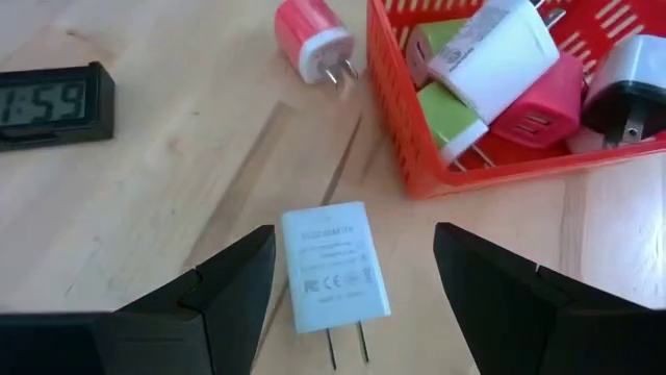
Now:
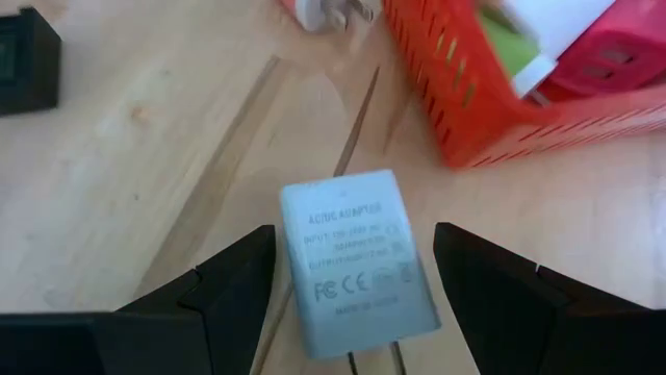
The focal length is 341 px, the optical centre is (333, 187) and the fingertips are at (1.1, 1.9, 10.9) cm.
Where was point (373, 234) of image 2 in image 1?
[346, 248]
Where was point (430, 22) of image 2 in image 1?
[397, 92]
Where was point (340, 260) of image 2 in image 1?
[323, 266]
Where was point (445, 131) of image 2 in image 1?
[407, 173]
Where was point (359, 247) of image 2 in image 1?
[336, 257]
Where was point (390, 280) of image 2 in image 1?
[357, 280]
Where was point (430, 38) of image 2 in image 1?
[397, 103]
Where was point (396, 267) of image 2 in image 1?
[362, 271]
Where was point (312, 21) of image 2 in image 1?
[311, 77]
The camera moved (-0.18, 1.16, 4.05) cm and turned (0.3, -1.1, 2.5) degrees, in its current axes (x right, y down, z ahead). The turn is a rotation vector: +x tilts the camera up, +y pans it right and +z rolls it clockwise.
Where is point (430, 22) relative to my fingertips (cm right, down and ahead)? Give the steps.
Same point in image 1: (397, 92)
Lens distortion: small
Corrected for the turn = (397, 92) rotated by (-0.3, 1.1, -2.5) degrees = (400, 91)
Shift in y = 91 - 22 = 69 px
Pixels from centre = 91 - 187 = -96 px
Depth = (focal length * move down - pixels from centre * move ahead) / shift = (341 * 1.16 - (-96) * 4.05) / 69 = (395.56 - (-388.8)) / 69 = 784.36 / 69 = 11.4 cm
Right of the camera = (x - centre x) * depth / focal length = (430 - 333) * 11.4 / 341 = 3.2 cm
Down from the camera = (y - centre y) * depth / focal length = (22 - 187) * 11.4 / 341 = -5.5 cm
Offset = (right, down, depth) - fingertips = (3.2, -5.5, 11.4) - (1.1, 1.9, 10.9) = (2.1, -7.4, 0.5) cm
If I closed now, would that point be between the fingertips? no
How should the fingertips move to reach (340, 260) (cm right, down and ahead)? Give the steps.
Same point in image 1: (323, 266)
Lens distortion: small
Corrected for the turn = (323, 266) rotated by (-0.3, 1.1, -2.5) degrees = (333, 268)
Shift in y = 268 - 260 = 8 px, too small to triangulate
Depth by eye ~ 9.1 cm
Right of the camera = (x - centre x) * depth / focal length = (340 - 333) * 9.1 / 341 = 0.2 cm
Down from the camera = (y - centre y) * depth / focal length = (260 - 187) * 9.1 / 341 = 1.9 cm
Offset = (right, down, depth) - fingertips = (0.2, 1.9, 9.1) - (1.1, 1.9, 10.9) = (-0.9, 0.0, -1.8) cm
If I closed now, would that point be between the fingertips? yes
